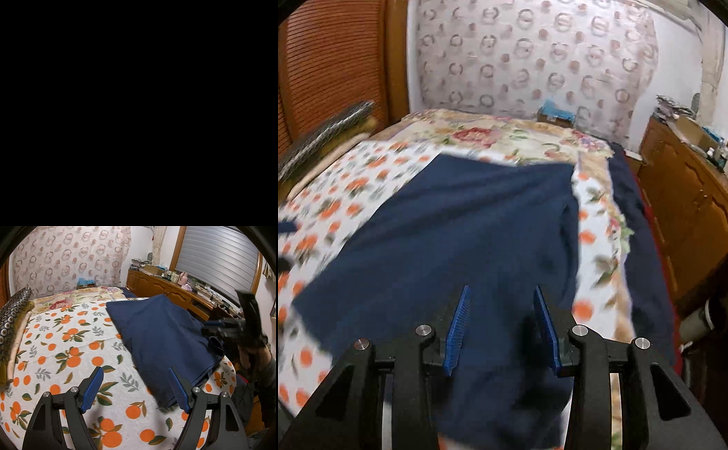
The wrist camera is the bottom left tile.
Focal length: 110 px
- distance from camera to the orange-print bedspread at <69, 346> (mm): 178
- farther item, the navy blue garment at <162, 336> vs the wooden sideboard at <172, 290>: wooden sideboard
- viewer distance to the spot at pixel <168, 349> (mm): 202
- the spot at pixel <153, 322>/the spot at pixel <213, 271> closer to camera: spot at pixel <153, 322>
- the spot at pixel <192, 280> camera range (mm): 1246
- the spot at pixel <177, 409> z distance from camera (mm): 136
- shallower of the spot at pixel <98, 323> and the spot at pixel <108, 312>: spot at pixel <98, 323>
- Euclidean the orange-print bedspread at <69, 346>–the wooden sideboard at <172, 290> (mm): 1425
